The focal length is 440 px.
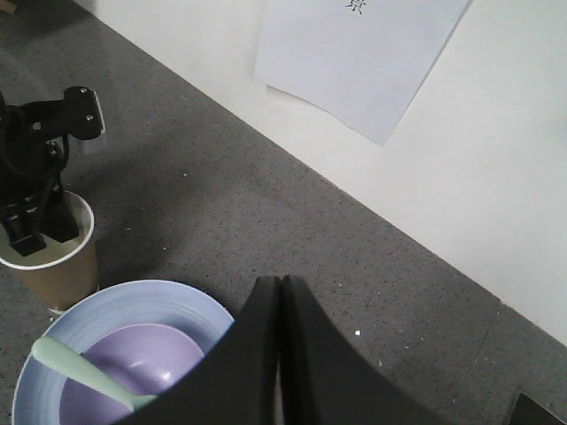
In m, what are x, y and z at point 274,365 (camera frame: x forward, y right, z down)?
(0.080, -0.002, 0.030)

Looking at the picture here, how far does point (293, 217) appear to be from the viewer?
2.081 feet

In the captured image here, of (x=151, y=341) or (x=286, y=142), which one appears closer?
(x=151, y=341)

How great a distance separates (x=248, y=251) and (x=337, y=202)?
0.545 ft

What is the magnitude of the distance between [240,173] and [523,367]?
1.497 feet

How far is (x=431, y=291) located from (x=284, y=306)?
0.548 meters

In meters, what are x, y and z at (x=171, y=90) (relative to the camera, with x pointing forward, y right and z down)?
(0.753, -0.198, -0.187)

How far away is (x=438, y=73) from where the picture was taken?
1.605 feet

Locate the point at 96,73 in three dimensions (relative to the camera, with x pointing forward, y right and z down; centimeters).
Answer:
(74.2, -32.2, -21.2)

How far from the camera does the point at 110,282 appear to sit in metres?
0.520

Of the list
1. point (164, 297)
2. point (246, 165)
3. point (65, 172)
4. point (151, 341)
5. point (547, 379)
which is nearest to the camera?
point (151, 341)

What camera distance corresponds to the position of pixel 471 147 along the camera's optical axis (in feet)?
1.687

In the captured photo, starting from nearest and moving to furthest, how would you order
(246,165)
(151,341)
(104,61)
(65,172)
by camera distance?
(151,341)
(65,172)
(246,165)
(104,61)

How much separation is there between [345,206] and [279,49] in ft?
0.809

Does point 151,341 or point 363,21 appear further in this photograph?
point 363,21

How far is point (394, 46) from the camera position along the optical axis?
49.9cm

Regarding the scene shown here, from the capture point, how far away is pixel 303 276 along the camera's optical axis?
1.892 feet

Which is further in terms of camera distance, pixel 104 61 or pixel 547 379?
pixel 104 61

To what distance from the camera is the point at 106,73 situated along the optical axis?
0.749 meters

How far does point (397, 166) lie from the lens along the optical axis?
596 millimetres

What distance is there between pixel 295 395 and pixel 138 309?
0.456m

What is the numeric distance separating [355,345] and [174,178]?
0.338m

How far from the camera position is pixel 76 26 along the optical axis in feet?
2.666
